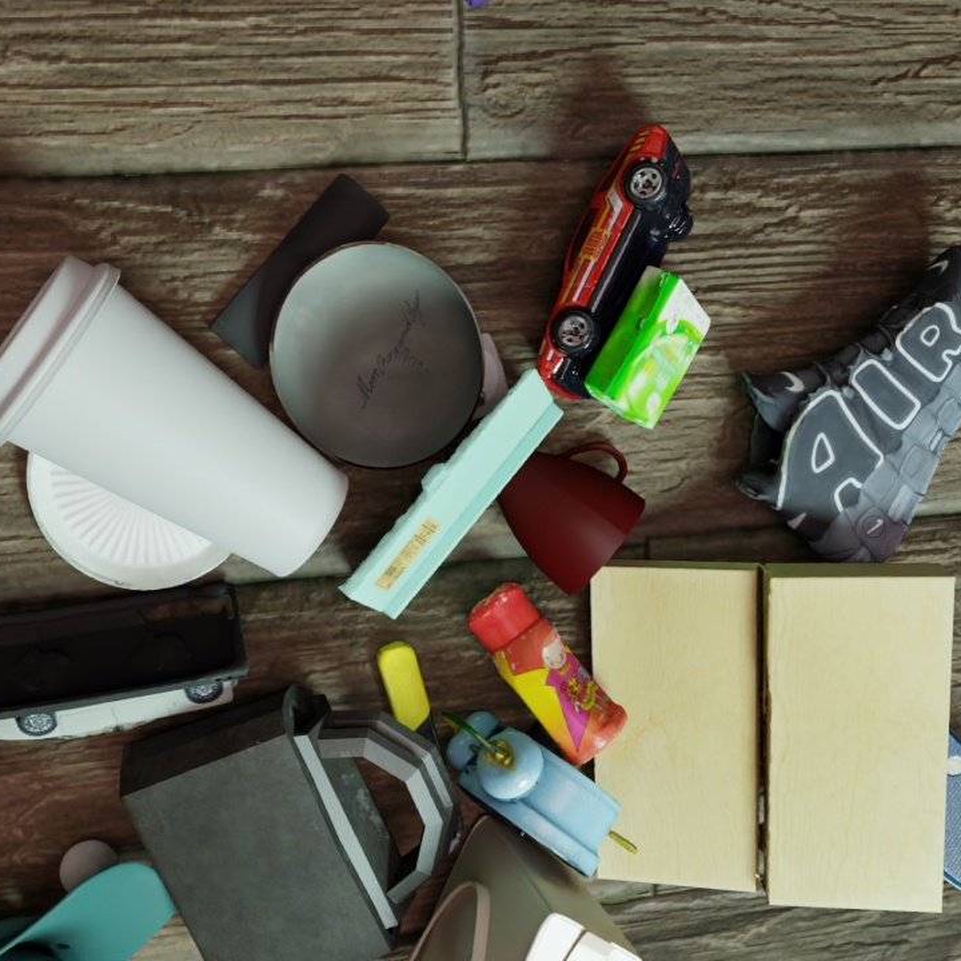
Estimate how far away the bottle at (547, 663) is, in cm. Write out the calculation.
Opposite edges: (481, 600), (606, 748)
Physical span parallel to the image plane ~ 13.9 cm
Span in the image = sqrt((606 - 481)**2 + (748 - 600)**2) = 194 px
Focal length ~ 1220 px
Depth = focal length * physical span / span in the image = 1220 * 13.9 / 194 = 87.4 cm
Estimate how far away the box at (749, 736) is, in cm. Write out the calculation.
Opposite edges: (596, 761), (946, 759)
Physical span parallel to the image plane ~ 25.6 cm
Span in the image = sqrt((946 - 596)**2 + (761 - 759)**2) = 350 px
Depth = focal length * physical span / span in the image = 1220 * 25.6 / 350 = 89.2 cm
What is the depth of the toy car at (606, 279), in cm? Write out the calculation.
Opposite edges: (678, 151), (540, 376)
Physical span parallel to the image plane ~ 18.3 cm
Span in the image = sqrt((678 - 540)**2 + (376 - 151)**2) = 264 px
Depth = focal length * physical span / span in the image = 1220 * 18.3 / 264 = 84.6 cm
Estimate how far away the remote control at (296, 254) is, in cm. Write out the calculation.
Opposite edges: (368, 191), (232, 349)
Physical span parallel to the image plane ~ 14.2 cm
Span in the image = sqrt((368 - 232)**2 + (349 - 191)**2) = 208 px
Depth = focal length * physical span / span in the image = 1220 * 14.2 / 208 = 83.3 cm
